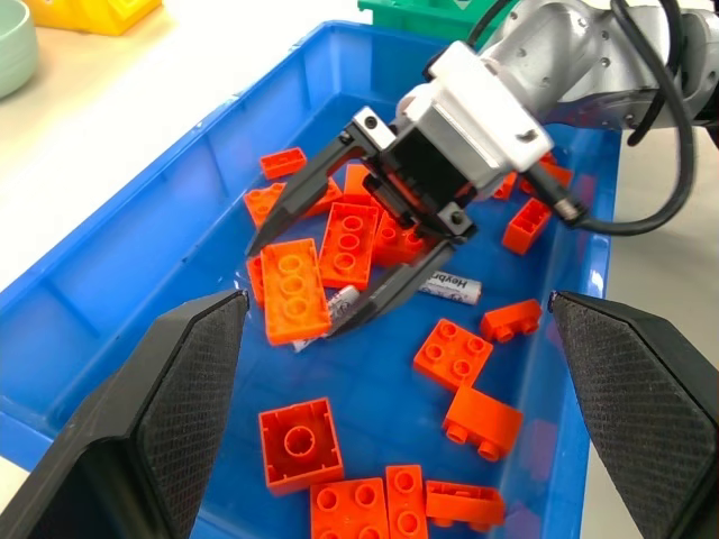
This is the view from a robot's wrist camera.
The camera's distance to pixel [491, 508] comes out to 169 mm.
The camera's distance to pixel [595, 104] comes out to 208 mm.
Comparing pixel [384, 171] and pixel [137, 32], the more distant object is pixel [137, 32].
Between pixel [482, 167] and pixel [447, 328], the more distant from the lens is pixel [447, 328].
The distance separating pixel [384, 171] and pixel [482, 167] is roughly 50 mm.
The 3D distance between pixel [397, 392] and pixel [137, 32] comes to 493 mm.
In camera coordinates, pixel [397, 392] has a depth of 214 mm.
